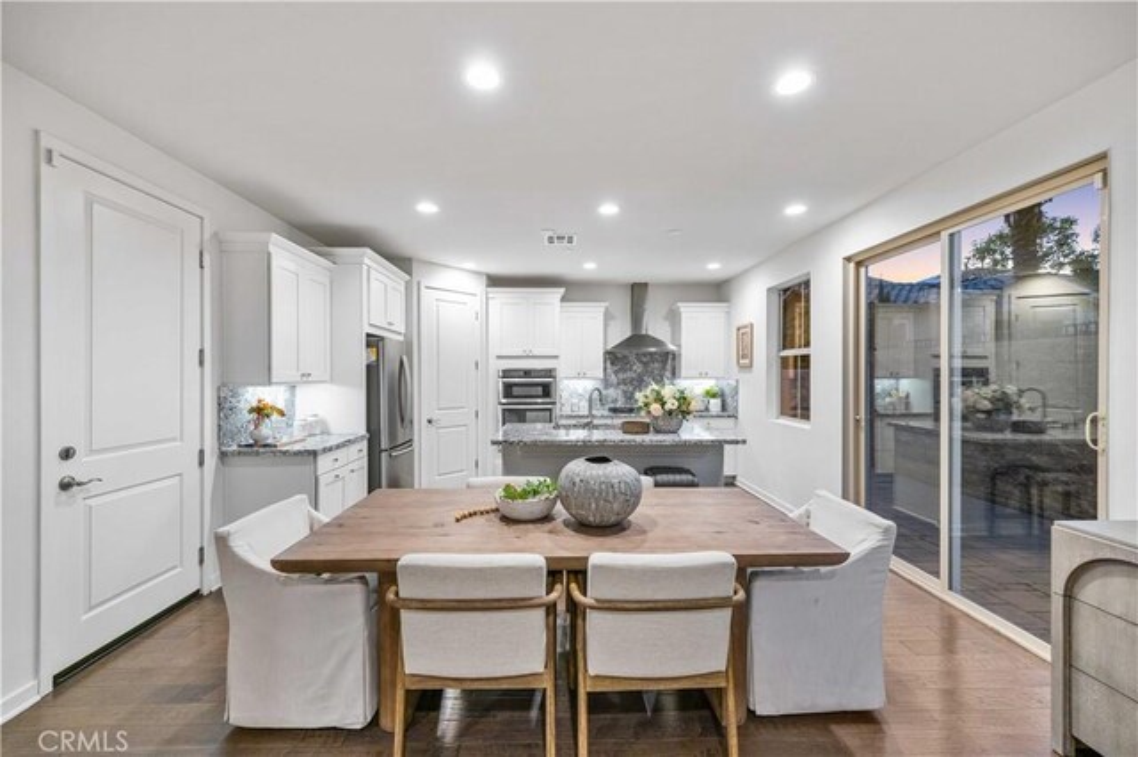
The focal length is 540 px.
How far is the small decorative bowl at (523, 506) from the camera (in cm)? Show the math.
Edge pixels: (496, 507), (556, 504)
Physical size ~ 24.8 cm
Size in pixels = sqrt((556 - 496)**2 + (507 - 504)**2) = 60 px
Depth = focal length * physical size / size in pixels = 540 * 24.8 / 60 = 223.2 cm
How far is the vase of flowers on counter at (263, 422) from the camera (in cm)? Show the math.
Edge pixels: (263, 398), (263, 445)
Physical size ~ 31.7 cm
Size in pixels = 445 - 398 = 47 px
Depth = focal length * physical size / size in pixels = 540 * 31.7 / 47 = 364.2 cm
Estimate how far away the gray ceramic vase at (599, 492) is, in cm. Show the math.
Edge pixels: (556, 491), (642, 491)
Physical size ~ 33.5 cm
Size in pixels = 642 - 556 = 86 px
Depth = focal length * physical size / size in pixels = 540 * 33.5 / 86 = 210.3 cm
